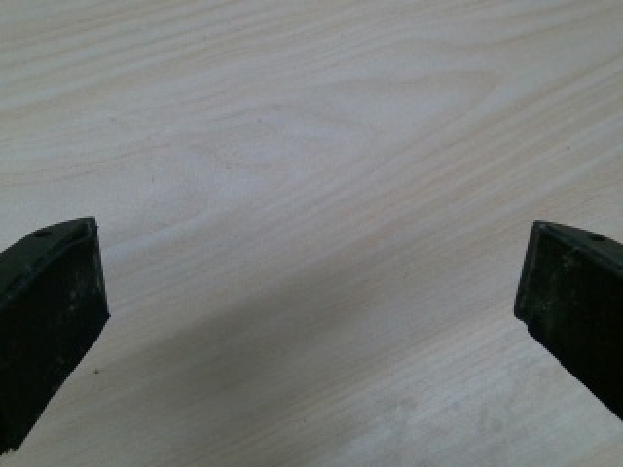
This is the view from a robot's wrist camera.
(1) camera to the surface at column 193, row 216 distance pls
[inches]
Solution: 5.5
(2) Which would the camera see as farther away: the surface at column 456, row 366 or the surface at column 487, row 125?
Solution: surface at column 487, row 125
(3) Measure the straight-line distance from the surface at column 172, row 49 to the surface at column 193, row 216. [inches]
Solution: 2.6
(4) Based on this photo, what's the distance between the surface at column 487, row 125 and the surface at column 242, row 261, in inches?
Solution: 4.3
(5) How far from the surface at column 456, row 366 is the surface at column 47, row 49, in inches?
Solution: 7.1
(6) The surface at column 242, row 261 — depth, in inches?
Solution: 5.4
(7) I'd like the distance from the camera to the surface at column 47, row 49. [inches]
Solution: 5.7
